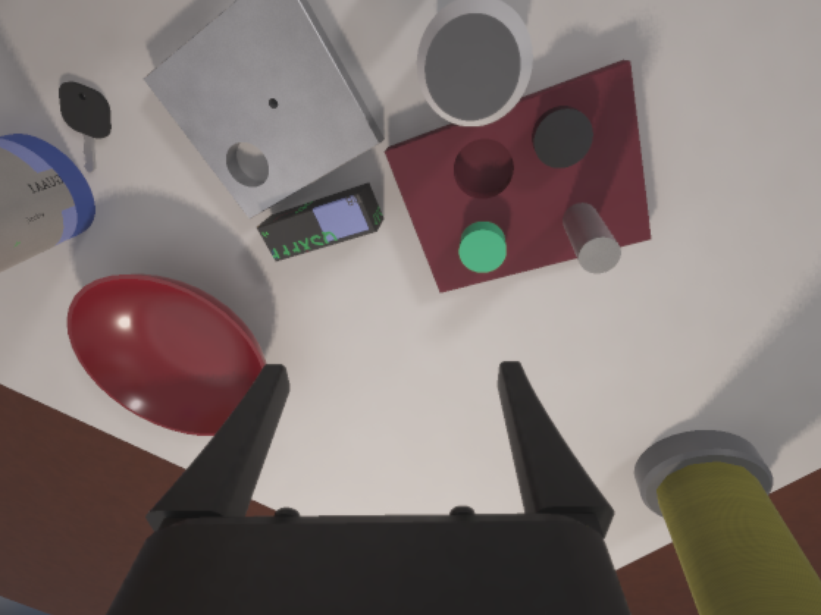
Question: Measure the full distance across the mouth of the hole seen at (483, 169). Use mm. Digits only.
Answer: 32

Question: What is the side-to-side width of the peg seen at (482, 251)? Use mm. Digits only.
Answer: 26

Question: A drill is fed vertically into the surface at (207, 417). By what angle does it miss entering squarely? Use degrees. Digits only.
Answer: 54

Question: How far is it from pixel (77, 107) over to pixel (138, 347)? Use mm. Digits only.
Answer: 173

